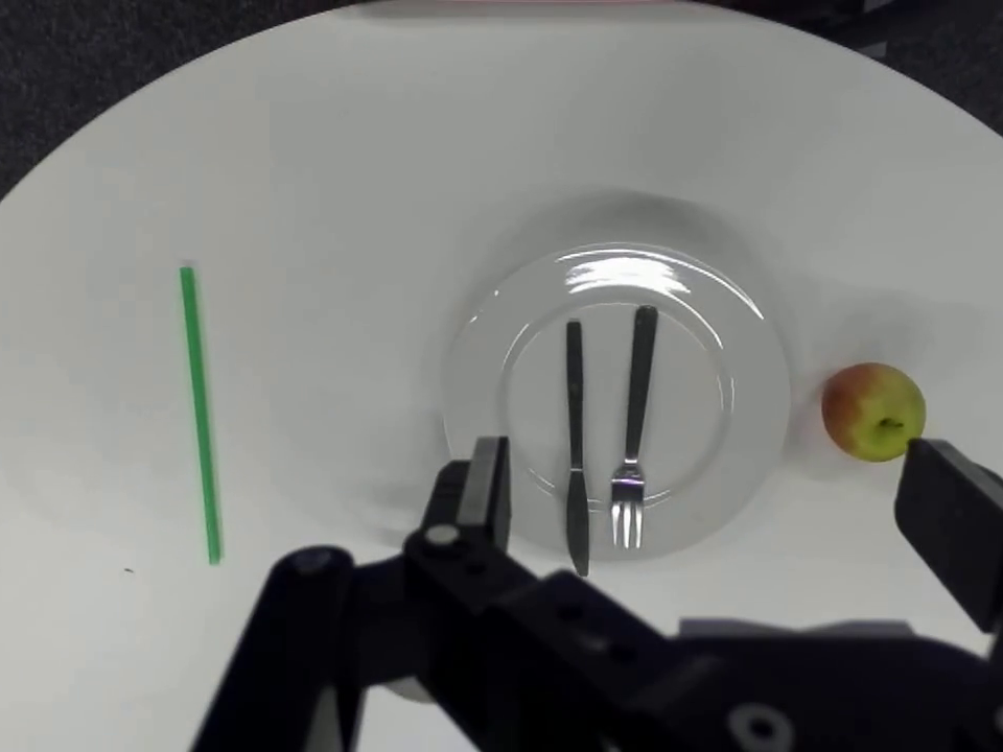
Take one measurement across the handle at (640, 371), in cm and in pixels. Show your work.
Real size ≈ 12.0 cm
Edge pixels: (631, 463), (647, 306)
Size in the image = sqrt((647 - 631)^2 + (463 - 306)^2) = 158 px
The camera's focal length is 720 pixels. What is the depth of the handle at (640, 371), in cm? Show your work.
Distance = focal length * real size / size in the image = 720 * 12.0 / 158 = 54.7 cm
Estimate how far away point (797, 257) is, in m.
0.509
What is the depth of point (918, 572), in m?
0.580
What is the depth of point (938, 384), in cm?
53.5
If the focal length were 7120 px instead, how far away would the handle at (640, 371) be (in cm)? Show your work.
Distance = focal length * real size / size in the image = 7120 * 12.0 / 158 = 540.8 cm
